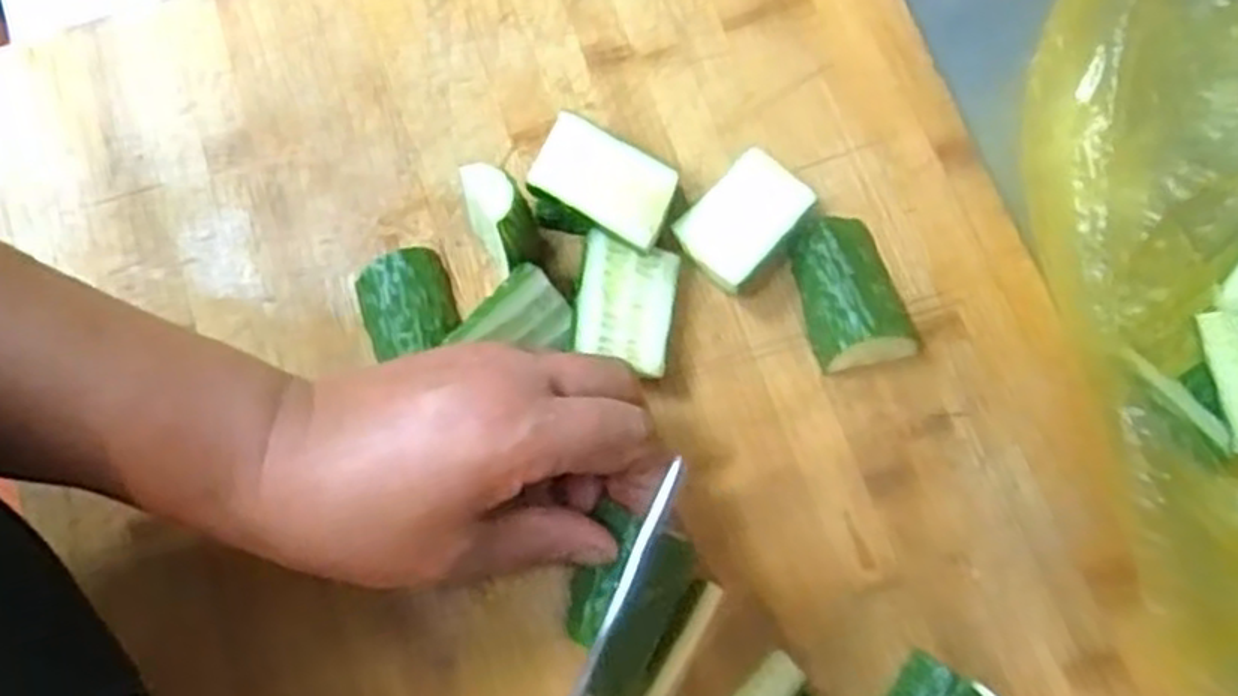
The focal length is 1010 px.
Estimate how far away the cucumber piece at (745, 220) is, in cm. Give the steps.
Edge pixels: (789, 171), (698, 265)
Physical span: about 5.2 cm
Span in the image = sqrt((789 - 698)^2 + (265 - 171)^2) = 131 px
Depth = focal length * physical span / span in the image = 1010 * 5.2 / 131 = 40.1 cm
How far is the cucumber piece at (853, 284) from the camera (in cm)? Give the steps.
Edge pixels: (828, 215), (865, 365)
Physical span: about 5.9 cm
Span in the image = sqrt((865 - 828)^2 + (365 - 215)^2) = 154 px
Depth = focal length * physical span / span in the image = 1010 * 5.9 / 154 = 38.7 cm
